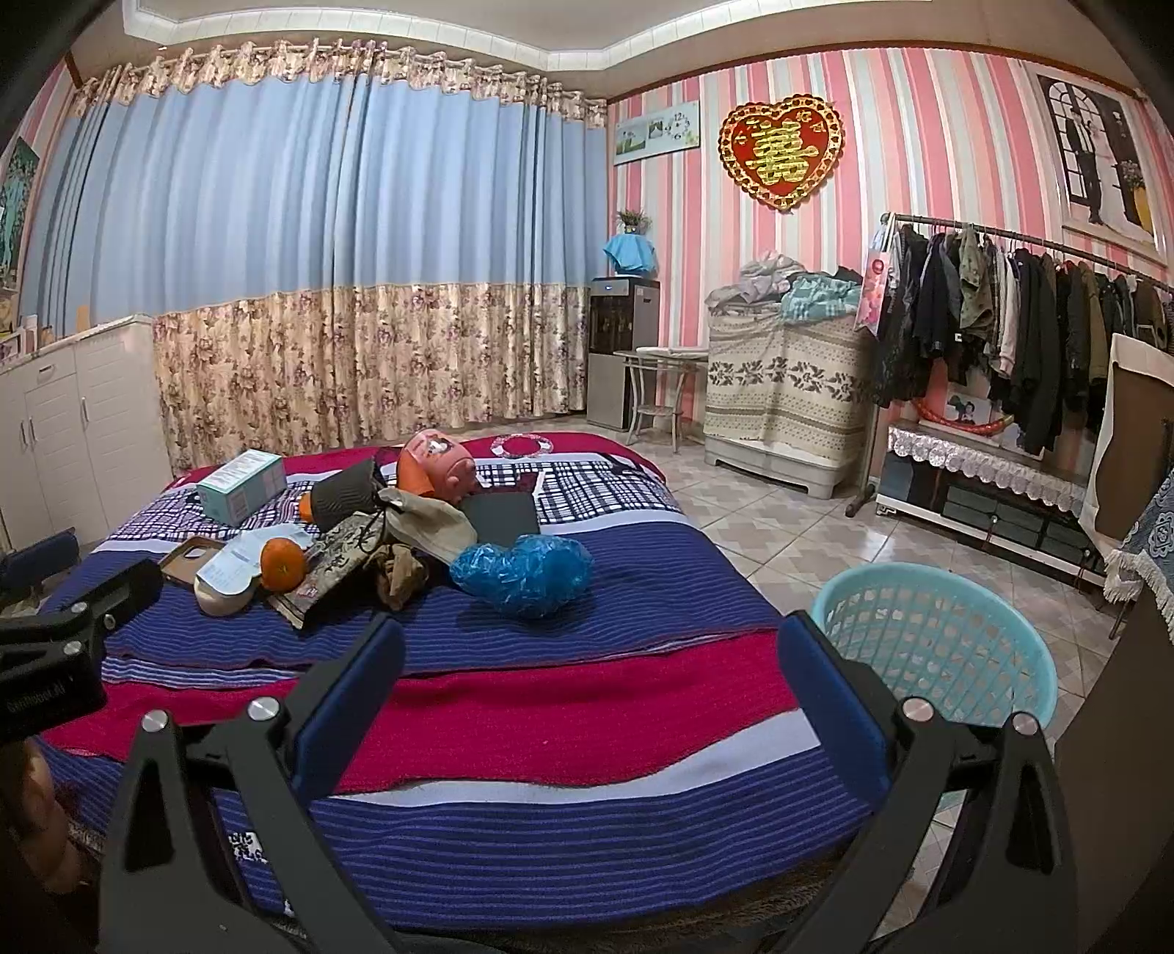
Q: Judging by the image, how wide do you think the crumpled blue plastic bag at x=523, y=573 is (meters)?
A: 0.059
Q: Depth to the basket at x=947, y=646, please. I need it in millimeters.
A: 338
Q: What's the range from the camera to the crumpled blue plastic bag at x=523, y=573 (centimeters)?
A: 30.0
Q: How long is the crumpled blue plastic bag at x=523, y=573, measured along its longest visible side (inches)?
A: 4.0
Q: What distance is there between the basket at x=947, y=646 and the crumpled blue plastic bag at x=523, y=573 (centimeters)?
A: 43.5
